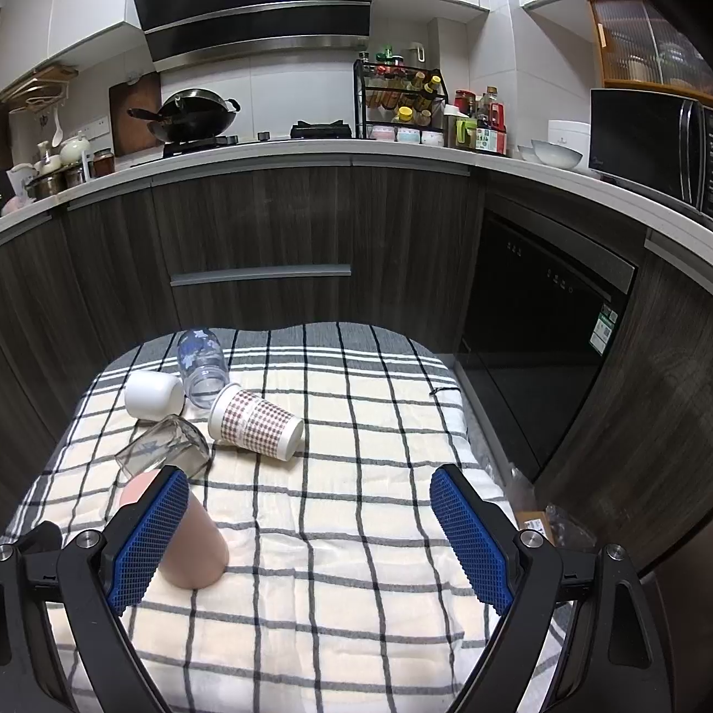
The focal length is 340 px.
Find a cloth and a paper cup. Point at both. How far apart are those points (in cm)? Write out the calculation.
Cloth: pixel (345, 603), depth ~ 24.9 cm
Paper cup: pixel (244, 419), depth ~ 36.3 cm
Difference across the image ~ 18.4 cm
Depth difference = 36.3 - 24.9 = 11.4 cm
Straight-line distance = sqrt(difference across the image**2 + depth difference**2) = sqrt(18.4**2 + 11.4**2) = 21.6 cm
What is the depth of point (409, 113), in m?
0.925
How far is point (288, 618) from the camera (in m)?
0.238
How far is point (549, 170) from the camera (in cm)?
46.1
